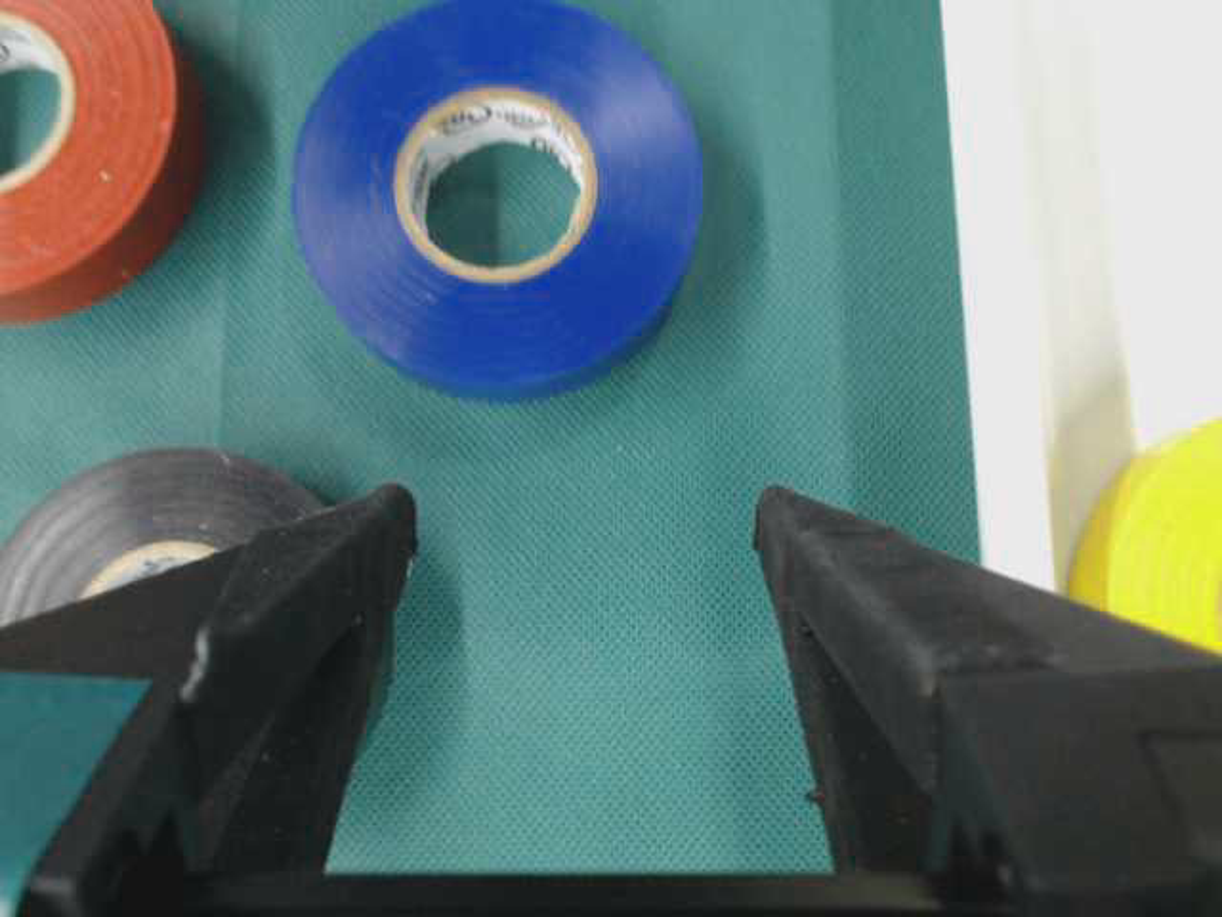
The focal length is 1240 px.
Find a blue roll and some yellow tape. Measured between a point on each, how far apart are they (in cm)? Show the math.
Blue roll: at (468, 75), depth: about 22.8 cm
Yellow tape: at (1148, 564), depth: about 20.9 cm
Difference in the image plane: about 14.6 cm
Depth difference = 22.8 - 20.9 = 1.9 cm
Straight-line distance = sqrt(difference in the image plane^2 + depth difference^2) = sqrt(14.6^2 + 1.9^2) = 14.7 cm
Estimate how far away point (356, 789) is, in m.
0.227
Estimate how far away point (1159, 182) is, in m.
0.239
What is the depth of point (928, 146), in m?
0.242
